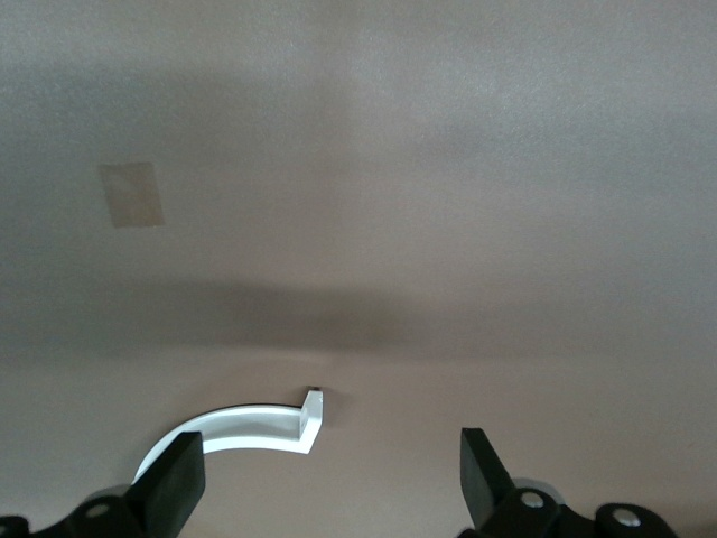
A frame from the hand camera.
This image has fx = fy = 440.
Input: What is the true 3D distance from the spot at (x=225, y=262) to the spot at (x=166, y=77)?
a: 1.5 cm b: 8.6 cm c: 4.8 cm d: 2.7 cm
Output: b: 8.6 cm
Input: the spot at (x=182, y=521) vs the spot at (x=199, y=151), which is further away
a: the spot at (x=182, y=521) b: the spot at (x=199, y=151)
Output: b: the spot at (x=199, y=151)
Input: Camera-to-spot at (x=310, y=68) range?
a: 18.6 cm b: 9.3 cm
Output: a: 18.6 cm
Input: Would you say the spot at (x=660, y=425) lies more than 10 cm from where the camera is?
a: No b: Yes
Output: b: Yes
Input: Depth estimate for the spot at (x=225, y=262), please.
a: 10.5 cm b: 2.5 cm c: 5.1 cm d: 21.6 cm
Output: d: 21.6 cm
